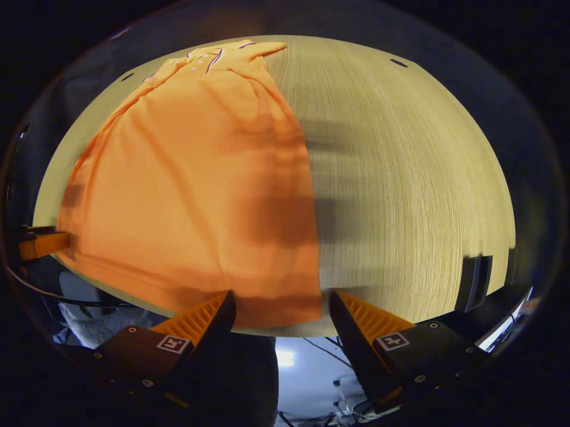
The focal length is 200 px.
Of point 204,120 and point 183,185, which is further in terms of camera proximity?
point 204,120

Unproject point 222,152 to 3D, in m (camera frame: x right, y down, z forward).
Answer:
(-0.057, -0.065, 0.165)

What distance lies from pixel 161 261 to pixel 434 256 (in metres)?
0.261

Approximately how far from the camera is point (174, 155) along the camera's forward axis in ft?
0.536

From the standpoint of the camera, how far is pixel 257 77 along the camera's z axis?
20.2cm

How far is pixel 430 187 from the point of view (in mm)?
163

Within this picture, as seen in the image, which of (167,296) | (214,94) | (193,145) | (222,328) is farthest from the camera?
(214,94)

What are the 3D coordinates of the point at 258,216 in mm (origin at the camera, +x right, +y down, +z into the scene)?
(-21, 3, 151)

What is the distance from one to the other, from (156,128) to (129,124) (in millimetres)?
72

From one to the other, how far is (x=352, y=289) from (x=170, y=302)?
161mm

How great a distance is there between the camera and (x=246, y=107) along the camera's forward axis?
0.182 meters

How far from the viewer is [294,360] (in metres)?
0.800

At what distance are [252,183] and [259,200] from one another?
0.058 ft

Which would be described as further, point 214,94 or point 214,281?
point 214,94

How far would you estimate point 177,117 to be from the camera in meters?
0.180

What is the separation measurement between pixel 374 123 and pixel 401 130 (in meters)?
0.037

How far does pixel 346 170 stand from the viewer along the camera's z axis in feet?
0.546

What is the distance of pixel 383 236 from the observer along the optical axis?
0.492 feet

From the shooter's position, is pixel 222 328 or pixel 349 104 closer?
pixel 222 328

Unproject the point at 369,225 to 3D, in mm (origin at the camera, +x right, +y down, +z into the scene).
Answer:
(72, 11, 152)

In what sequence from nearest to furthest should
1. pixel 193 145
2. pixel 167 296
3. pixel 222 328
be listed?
pixel 222 328 → pixel 167 296 → pixel 193 145

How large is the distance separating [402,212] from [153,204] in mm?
236

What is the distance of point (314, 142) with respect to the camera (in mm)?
174
